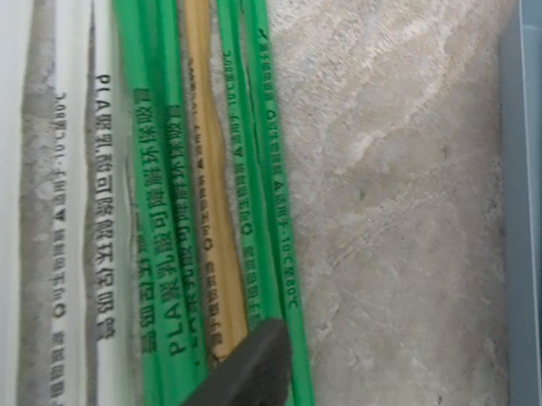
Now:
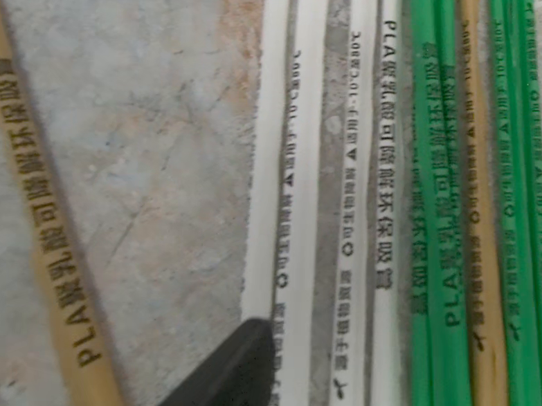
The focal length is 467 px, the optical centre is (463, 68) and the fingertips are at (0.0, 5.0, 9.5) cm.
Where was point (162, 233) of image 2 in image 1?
out of view
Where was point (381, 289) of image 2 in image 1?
[102, 340]
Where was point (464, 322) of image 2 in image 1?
[195, 347]
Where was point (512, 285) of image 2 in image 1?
[253, 299]
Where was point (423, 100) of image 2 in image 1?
[137, 145]
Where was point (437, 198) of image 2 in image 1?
[154, 235]
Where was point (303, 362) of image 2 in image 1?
out of view
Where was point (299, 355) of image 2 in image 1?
out of view
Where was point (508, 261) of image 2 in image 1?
[248, 277]
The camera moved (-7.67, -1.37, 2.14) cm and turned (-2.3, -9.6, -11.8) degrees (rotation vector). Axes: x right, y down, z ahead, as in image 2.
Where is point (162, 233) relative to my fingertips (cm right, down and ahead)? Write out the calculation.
In image 1: out of view, so can't triangulate
Depth ≈ 14.4 cm
Right of the camera ≈ -9.3 cm
Down from the camera ≈ 4.8 cm
From the fingertips = (right, down, depth) - fingertips = (-9.3, 4.8, 14.4) - (0.0, 5.0, 9.5) = (-9.3, -0.2, 4.9) cm
Would the fingertips close on that exact spot? no
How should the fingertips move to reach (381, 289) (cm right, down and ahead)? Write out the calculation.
In image 1: (102, 340)
Lens distortion: small
Without the rotation = (102, 340) rotated by (2.3, 9.6, 11.8) degrees = (180, 226)
Shift in x = 180 - 381 = -201 px
Pixels from centre = 180 - 463 = -283 px
Depth = (focal length * move right - pixels from centre * move ahead) / shift = (467 * (-7.67) - (-283) * 2.14) / (-201) = (-3581.89 - (-605.62)) / (-201) = -2976.27 / (-201) = 14.8 cm
Right of the camera ≈ -2.6 cm
Down from the camera ≈ 6.6 cm
From the fingertips = (right, down, depth) - fingertips = (-2.6, 6.6, 14.8) - (0.0, 5.0, 9.5) = (-2.6, 1.6, 5.3) cm
Would the fingertips close on that exact spot? no
